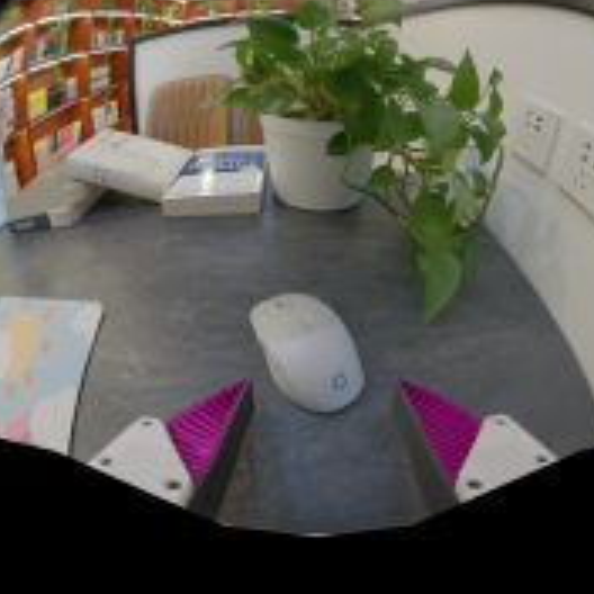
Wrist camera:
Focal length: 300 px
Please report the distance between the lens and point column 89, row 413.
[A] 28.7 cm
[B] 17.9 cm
[B]
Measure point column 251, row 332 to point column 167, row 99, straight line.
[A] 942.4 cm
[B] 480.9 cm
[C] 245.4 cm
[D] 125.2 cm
[D]
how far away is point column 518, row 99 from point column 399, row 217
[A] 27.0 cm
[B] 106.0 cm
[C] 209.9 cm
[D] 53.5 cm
[A]
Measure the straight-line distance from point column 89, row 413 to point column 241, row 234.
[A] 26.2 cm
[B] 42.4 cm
[A]
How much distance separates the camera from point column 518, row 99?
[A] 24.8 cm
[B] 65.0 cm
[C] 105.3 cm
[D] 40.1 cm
[A]
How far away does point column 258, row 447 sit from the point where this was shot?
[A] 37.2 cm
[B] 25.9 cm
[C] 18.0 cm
[C]
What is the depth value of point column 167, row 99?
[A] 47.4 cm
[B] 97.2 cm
[B]
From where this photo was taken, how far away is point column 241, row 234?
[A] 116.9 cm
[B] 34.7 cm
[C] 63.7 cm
[B]
